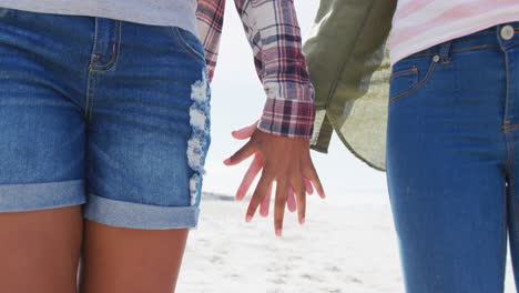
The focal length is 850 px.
Operator: Estimate the distance between the camera and the jeans pocket at [410, 76]. [cm] Roughly is fine.
Robot: 150 cm
Operator: Estimate the distance between the camera and the spot at pixel [370, 56]. [cm] Roughly is fine.
Robot: 187 cm
Operator: Estimate the distance between the camera and the rolled cuff of denim shorts at [139, 214]. [cm] Roughly is fine.
Robot: 132 cm
Operator: Estimate the distance between the camera and the spot at pixel [70, 58]. [cm] Roughly is fine.
Robot: 128 cm
Operator: Estimate the distance between the camera and the spot at pixel [327, 86]. [cm] Roughly is fine.
Robot: 186 cm
Operator: Estimate the distance between the camera and the spot at pixel [516, 134]. [cm] Roughly is fine.
Robot: 140 cm
Operator: Please compute the straight-line distance between the rolled cuff of denim shorts at [139, 214] and the spot at pixel [70, 58]. [cm] Roughly is fine.
Robot: 26 cm
